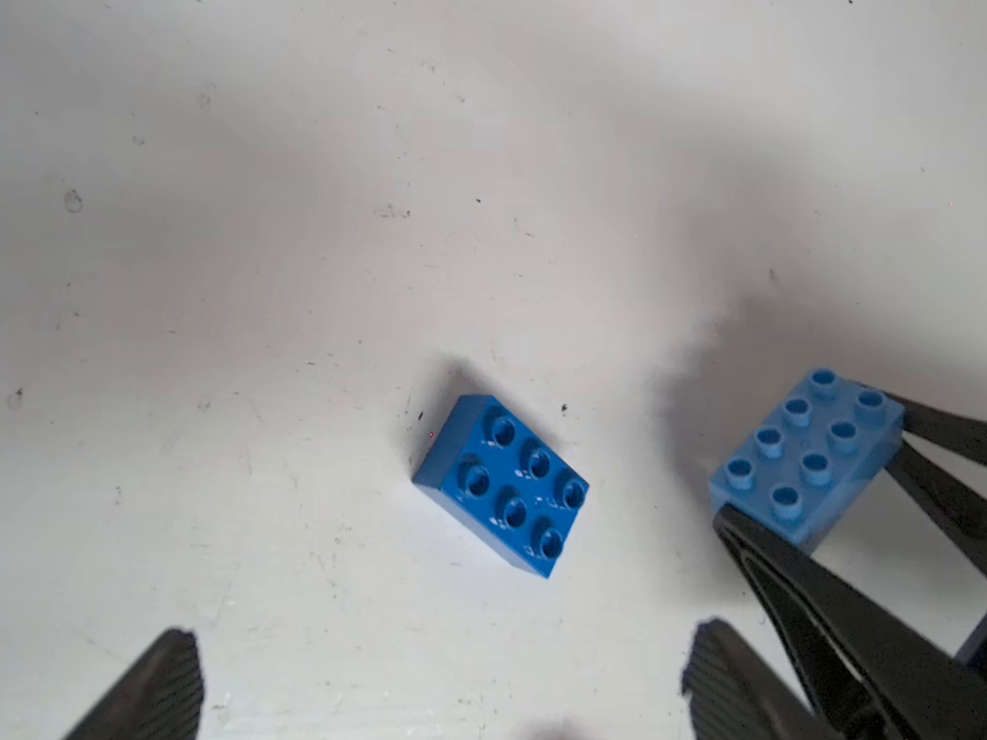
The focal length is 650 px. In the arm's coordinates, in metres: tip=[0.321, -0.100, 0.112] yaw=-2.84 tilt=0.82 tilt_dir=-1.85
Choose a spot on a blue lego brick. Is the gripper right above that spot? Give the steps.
Blue lego brick: at (490, 474)
Where the gripper would land: (257, 542)
Gap right in the image ≈ 0.061 m
Gap up in the image ≈ 0.015 m
Image right, in the arm's axes = (cos(yaw), sin(yaw)) = (cos(-2.84), sin(-2.84)) = (-0.955, -0.297)
Image up, in the arm's axes = (-sin(yaw), cos(yaw)) = (0.297, -0.955)
Move = gap right × image right + gap up × image up = 0.061 × (-0.955, -0.297) + 0.015 × (0.297, -0.955) = (-0.054, -0.032) m
Goal = tip + move = (0.321, -0.100) + (-0.054, -0.032) = (0.267, -0.132) m
Length of the move = √((-0.054)² + (-0.032)²) = 0.063 m
Lined up (within 0.02 m)? 0.063 ≥ 0.02, so no
